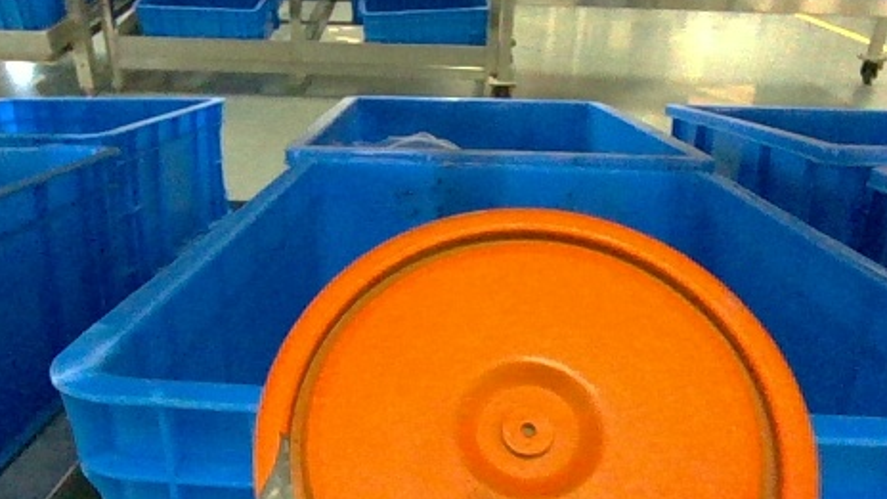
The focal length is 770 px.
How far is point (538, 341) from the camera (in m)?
0.07
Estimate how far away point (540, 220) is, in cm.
6.9
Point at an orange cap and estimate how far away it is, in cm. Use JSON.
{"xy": [538, 452], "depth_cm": 6.5}
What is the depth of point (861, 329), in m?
0.34
